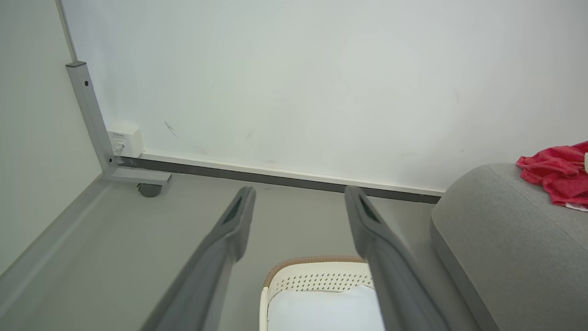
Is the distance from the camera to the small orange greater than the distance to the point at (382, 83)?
not in view

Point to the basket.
(316, 280)

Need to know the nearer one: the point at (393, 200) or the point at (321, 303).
point at (321, 303)

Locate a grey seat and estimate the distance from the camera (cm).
(501, 238), 47.0cm

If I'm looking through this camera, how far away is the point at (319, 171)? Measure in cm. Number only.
84.6

